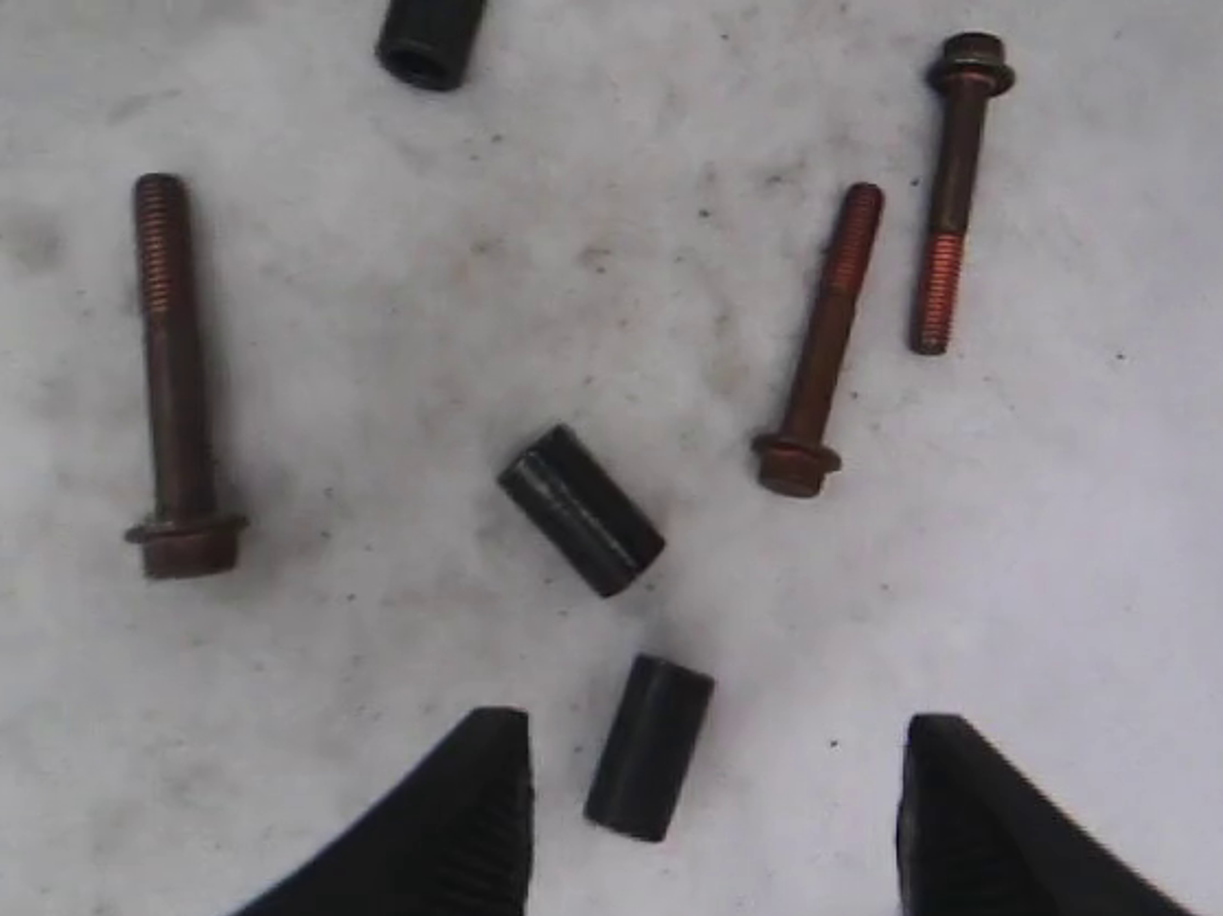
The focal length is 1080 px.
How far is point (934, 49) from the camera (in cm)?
26.4
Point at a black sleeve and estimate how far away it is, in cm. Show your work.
Position in the image: (652, 748)
Opposite edges: (620, 834), (678, 664)
Size in the image = sqrt((678 - 620)**2 + (834 - 664)**2) = 180 px
Actual size ~ 3.4 cm
Distance from the camera = focal length * actual size / size in the image = 1080 * 3.4 / 180 = 20.4 cm
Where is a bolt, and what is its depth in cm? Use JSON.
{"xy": [816, 338], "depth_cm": 23.9}
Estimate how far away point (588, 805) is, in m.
0.22
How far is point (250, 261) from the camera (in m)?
0.21
